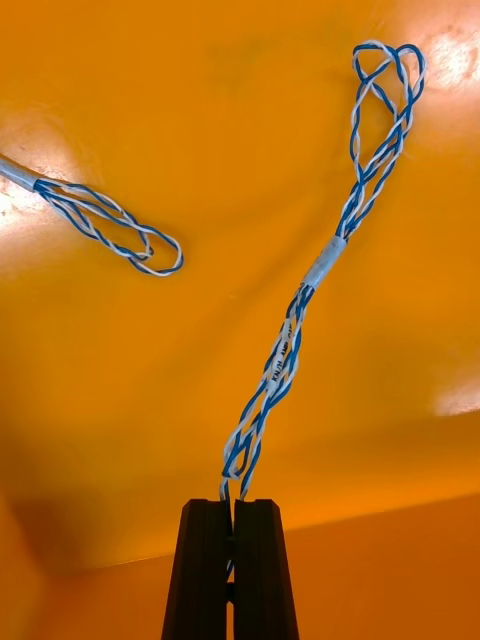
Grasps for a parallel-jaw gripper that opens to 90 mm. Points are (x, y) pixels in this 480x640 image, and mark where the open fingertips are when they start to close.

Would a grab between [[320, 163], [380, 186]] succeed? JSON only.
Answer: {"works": false, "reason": "misses"}

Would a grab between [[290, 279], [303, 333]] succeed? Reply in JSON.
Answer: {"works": false, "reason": "too_narrow"}

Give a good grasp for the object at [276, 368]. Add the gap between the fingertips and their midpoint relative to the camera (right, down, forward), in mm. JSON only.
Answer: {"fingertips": [[240, 341], [327, 371]], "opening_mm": 38, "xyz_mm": [22, 15, 161]}

